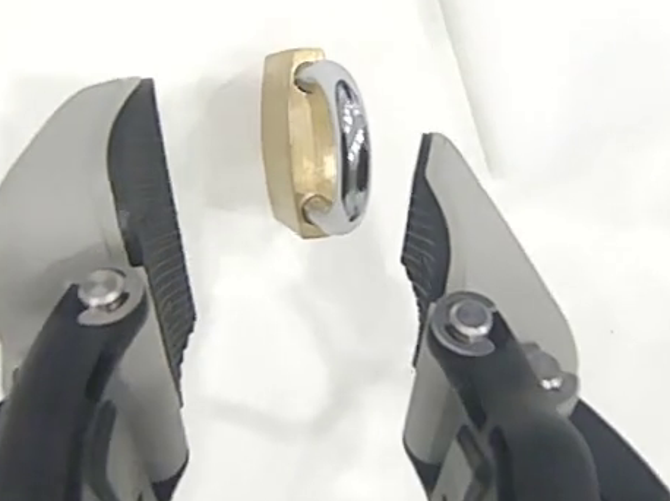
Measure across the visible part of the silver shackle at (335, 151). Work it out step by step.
Real span ≈ 3.6 cm
Endpoints: (329, 60), (341, 233)
Apparent span = √((341 − 329)² + (233 − 60)²) = 173 px
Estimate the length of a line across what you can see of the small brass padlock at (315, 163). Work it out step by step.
Real span ≈ 4.3 cm
Endpoints: (315, 48), (315, 238)
Apparent span = 238 − 48 = 190 px
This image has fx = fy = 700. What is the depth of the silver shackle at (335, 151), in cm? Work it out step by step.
Depth = focal length × real span ÷ apparent span = 700 × 3.6 ÷ 173 = 14.6 cm
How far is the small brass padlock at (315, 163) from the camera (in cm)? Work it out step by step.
Depth = focal length × real span ÷ apparent span = 700 × 4.3 ÷ 190 = 15.8 cm
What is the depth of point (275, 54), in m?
0.182
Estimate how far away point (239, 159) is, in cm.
19.0
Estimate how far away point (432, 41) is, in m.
0.199
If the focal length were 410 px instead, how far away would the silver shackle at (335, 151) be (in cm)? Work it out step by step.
Depth = focal length × real span ÷ apparent span = 410 × 3.6 ÷ 173 = 8.5 cm
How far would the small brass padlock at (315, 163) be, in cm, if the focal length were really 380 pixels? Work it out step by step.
Depth = focal length × real span ÷ apparent span = 380 × 4.3 ÷ 190 = 8.6 cm
